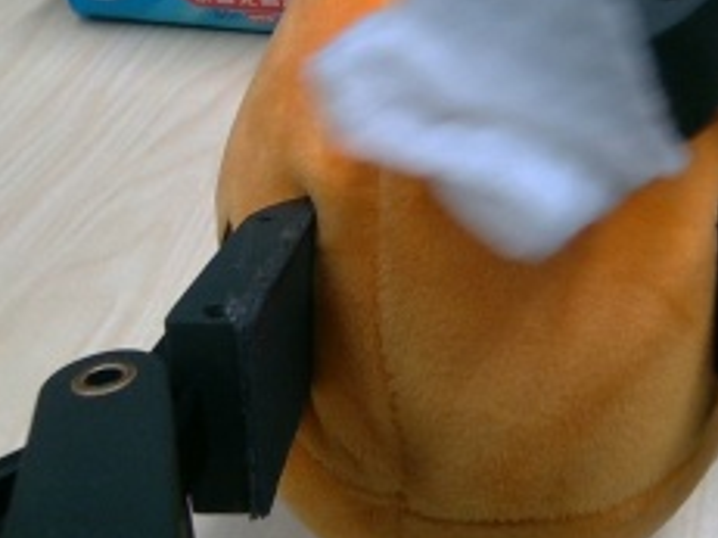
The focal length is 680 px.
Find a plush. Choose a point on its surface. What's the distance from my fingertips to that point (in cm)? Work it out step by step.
Where the fingertips would meet: pixel (511, 244), depth: about 11.4 cm
Plush: pixel (520, 421), depth: about 8.0 cm
Forward = object depth - fingertip depth = 8.0 - 11.4 = -3.4 cm
Right of the fingertips: about -0.2 cm
Down from the fingertips: about 1.9 cm
Straight-line distance = sqrt(forward^2 + right^2 + down^2) = sqrt((-3.4)^2 + (-0.2)^2 + 1.9^2) = 3.9 cm
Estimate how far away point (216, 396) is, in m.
0.067
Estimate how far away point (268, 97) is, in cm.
9.3
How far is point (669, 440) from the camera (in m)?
0.087
